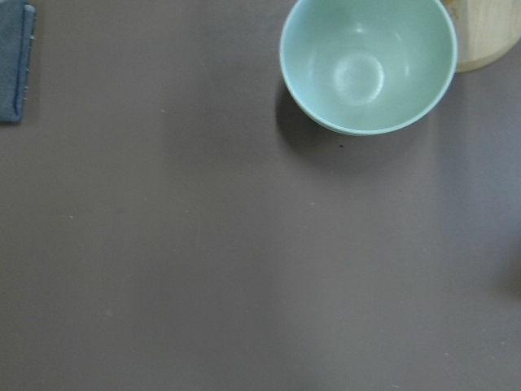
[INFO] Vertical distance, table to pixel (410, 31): 3.0cm
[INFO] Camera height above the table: 33.8cm
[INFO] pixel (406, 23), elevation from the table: 3.1cm
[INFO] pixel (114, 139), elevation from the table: 0.0cm
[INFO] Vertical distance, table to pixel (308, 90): 2.6cm
